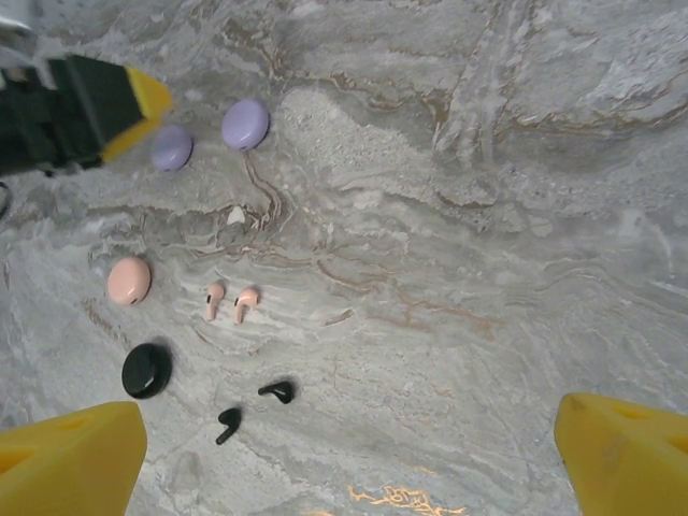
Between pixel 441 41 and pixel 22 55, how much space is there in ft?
2.719

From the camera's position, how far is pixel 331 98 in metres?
0.368

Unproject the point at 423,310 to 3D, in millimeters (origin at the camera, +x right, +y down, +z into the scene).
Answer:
(52, 34, 280)

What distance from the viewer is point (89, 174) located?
532 millimetres

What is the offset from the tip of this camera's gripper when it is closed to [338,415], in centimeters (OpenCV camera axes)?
(-0.6, 7.3, 19.6)

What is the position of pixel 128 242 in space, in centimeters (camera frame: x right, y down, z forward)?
(-23.7, -1.8, 45.6)

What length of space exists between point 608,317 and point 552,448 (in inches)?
3.08

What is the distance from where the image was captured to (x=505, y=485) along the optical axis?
232mm

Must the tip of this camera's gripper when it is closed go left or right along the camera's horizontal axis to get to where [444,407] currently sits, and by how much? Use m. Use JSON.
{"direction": "right", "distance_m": 0.060}

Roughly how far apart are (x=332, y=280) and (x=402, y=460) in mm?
133

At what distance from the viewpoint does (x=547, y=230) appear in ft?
0.839

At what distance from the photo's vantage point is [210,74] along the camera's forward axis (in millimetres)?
464

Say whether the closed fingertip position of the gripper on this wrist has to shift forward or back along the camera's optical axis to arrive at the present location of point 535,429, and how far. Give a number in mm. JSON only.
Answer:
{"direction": "forward", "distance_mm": 139}

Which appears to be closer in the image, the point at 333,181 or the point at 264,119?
the point at 333,181

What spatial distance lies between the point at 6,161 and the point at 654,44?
0.414 m

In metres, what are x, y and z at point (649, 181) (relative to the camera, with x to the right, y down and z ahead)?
(0.173, -0.044, 0.236)

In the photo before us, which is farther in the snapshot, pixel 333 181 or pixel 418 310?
pixel 333 181

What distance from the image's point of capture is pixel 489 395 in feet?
0.812

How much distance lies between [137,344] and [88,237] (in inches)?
6.87

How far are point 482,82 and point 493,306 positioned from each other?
0.537ft

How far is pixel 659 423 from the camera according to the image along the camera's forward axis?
0.074 m

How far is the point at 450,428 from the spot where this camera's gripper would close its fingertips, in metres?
0.184

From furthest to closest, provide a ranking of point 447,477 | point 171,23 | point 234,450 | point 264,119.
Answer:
point 171,23, point 264,119, point 234,450, point 447,477

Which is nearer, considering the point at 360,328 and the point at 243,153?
the point at 360,328

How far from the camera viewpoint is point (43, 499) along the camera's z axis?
6.5cm

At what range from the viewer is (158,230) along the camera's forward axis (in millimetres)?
436

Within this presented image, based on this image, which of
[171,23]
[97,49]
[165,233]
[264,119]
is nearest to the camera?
[264,119]
